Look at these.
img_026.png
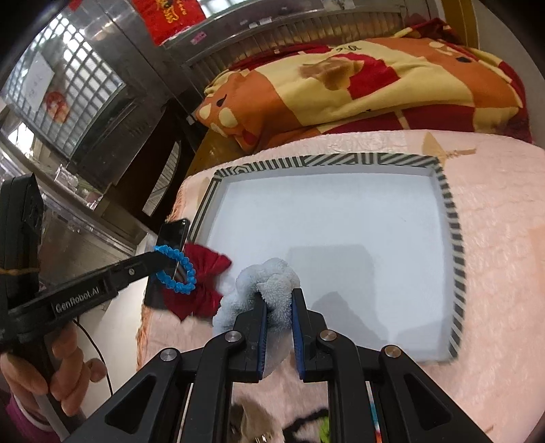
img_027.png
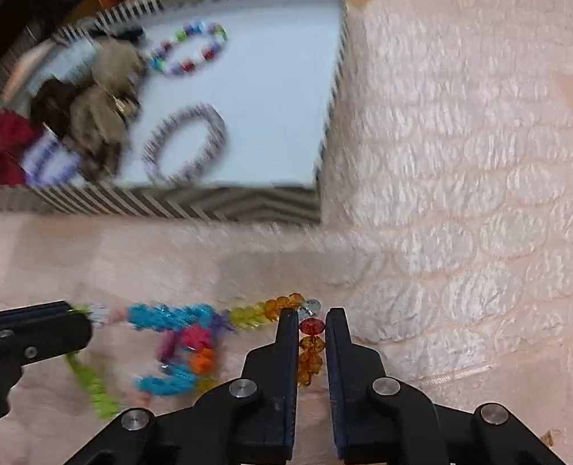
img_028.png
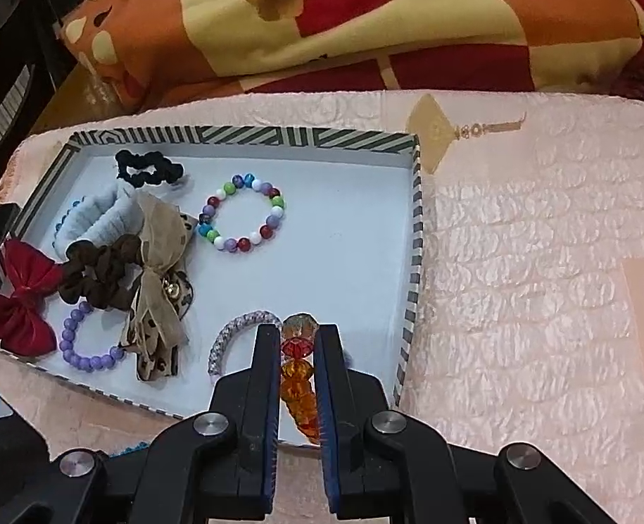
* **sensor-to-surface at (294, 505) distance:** 219 mm
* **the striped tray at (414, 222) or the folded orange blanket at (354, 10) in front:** The striped tray
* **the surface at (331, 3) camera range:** 335 mm
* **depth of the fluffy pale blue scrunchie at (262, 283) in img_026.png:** 116 mm
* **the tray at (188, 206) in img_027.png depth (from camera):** 166 mm
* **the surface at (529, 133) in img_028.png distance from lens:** 335 mm
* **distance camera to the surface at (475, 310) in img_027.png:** 139 mm
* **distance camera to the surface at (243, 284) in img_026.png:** 118 mm
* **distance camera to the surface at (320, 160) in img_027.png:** 142 mm
